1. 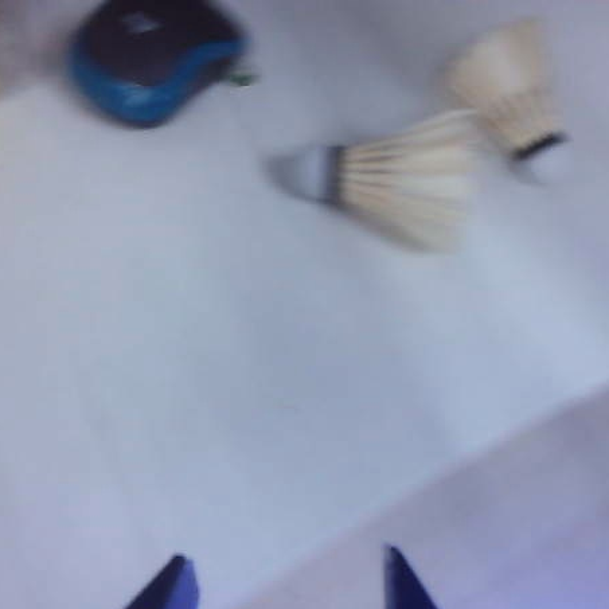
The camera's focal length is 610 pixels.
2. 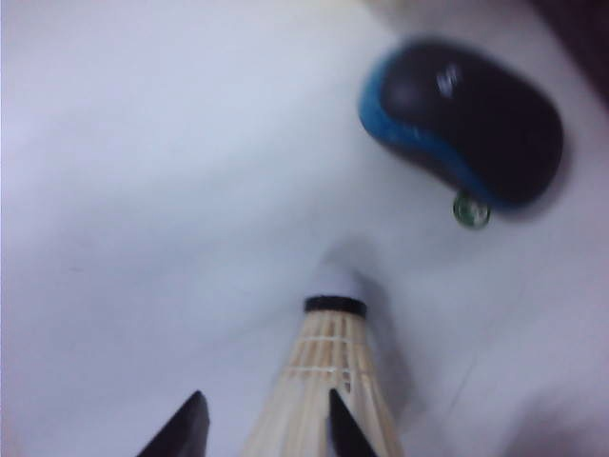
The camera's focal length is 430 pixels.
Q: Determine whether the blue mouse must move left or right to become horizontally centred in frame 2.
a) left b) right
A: a
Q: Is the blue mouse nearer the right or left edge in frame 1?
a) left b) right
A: a
